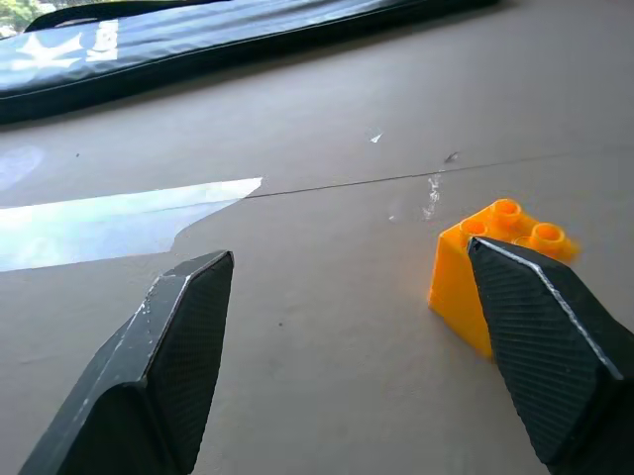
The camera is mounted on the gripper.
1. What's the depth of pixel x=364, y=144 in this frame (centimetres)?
26.9 centimetres
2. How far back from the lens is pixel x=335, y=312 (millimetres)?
158 millimetres
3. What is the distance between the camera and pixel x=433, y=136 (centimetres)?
26.8 centimetres
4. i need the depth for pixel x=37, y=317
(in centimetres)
17.4 centimetres
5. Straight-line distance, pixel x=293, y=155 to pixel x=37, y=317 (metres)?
0.171 metres
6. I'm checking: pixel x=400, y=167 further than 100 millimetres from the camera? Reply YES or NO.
YES
